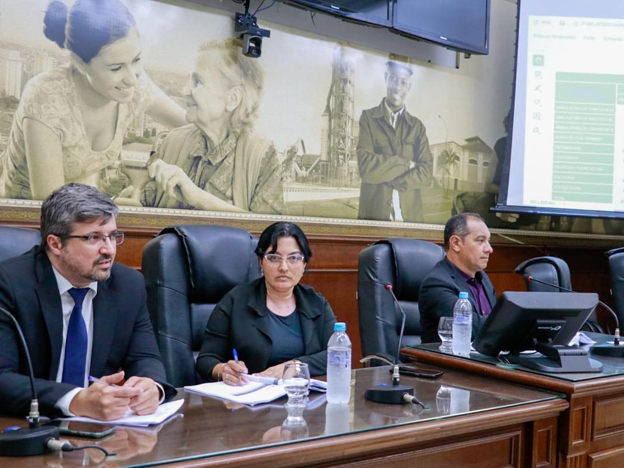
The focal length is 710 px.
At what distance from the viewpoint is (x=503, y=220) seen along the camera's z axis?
5.17 meters

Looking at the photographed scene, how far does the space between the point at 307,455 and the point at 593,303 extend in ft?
4.03

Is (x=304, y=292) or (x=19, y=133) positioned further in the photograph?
(x=19, y=133)

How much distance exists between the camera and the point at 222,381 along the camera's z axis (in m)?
2.06

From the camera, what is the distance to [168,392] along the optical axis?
1.80 metres

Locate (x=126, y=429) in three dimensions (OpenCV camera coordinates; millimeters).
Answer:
(-383, 405, 1476)

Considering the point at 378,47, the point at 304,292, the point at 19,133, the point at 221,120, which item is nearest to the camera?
the point at 304,292

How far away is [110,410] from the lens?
4.97ft

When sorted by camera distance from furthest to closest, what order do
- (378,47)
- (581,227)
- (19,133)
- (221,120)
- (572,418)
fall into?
(581,227) → (378,47) → (221,120) → (19,133) → (572,418)

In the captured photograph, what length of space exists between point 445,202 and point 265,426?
11.6ft

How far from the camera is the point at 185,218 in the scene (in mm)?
3682

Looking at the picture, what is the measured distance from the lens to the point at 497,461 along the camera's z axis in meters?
1.82

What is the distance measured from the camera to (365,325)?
10.1 ft

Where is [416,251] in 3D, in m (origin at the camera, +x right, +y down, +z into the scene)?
(0.46, 0.08, 3.15)

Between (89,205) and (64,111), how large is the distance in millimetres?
1604

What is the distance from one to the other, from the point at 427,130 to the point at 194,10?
1.80 meters

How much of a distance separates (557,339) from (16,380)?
1.57m

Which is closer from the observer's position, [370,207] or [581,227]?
[370,207]

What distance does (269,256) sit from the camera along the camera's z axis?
2452mm

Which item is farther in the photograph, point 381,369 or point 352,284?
point 352,284

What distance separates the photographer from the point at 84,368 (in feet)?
6.22

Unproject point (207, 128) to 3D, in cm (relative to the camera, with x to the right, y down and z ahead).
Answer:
(-55, -55, 375)

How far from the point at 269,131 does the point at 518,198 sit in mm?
1871
